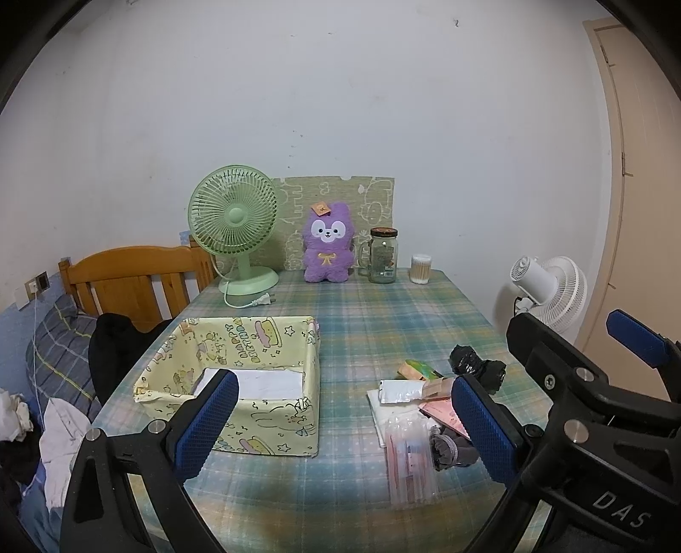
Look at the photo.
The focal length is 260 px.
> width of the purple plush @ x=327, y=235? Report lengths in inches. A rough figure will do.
~5 inches
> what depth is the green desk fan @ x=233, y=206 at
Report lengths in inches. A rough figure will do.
~20 inches
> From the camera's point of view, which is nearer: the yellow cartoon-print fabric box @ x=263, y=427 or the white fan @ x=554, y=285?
the yellow cartoon-print fabric box
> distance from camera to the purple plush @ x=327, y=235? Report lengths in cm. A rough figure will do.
~68 centimeters
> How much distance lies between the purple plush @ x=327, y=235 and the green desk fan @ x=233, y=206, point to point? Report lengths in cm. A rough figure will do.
~26 centimeters
